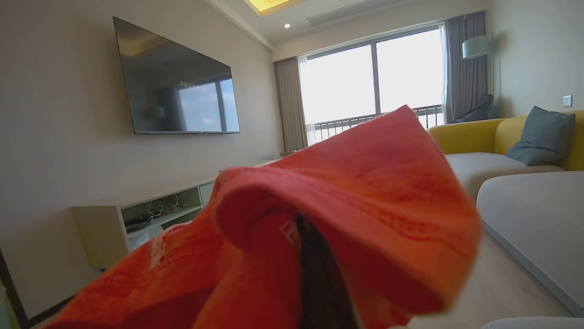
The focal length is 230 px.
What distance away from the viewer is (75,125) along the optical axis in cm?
120.0

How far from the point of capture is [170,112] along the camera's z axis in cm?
168.4

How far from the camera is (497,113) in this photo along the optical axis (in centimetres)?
251.0

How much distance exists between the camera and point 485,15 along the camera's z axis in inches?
101.27

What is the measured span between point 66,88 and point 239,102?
163.9cm

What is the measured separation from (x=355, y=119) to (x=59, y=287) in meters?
3.476

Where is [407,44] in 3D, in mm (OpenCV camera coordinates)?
(1603, -1660, 3094)

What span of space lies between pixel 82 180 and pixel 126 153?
288 mm

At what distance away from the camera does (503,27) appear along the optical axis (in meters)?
2.247

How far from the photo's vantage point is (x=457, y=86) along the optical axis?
9.150 feet

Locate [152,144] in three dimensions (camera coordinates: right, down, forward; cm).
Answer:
(-100.0, -14.2, 161.2)

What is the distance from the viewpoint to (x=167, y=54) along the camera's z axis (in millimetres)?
1705

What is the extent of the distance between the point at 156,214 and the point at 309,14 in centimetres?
291.9

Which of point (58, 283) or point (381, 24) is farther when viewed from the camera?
point (381, 24)

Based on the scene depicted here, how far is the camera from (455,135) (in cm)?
222.6

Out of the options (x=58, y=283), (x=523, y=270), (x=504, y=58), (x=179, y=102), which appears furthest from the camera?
(x=504, y=58)

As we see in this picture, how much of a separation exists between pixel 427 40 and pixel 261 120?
2.482 metres

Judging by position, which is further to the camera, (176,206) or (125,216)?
(176,206)

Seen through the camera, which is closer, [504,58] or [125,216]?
[125,216]

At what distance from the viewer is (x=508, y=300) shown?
2.671 ft

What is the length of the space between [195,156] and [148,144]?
0.419 metres

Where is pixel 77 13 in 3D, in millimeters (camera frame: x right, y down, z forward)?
(-1229, -865, 1220)

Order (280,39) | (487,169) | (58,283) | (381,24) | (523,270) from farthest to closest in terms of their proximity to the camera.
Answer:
(280,39) → (381,24) → (487,169) → (58,283) → (523,270)
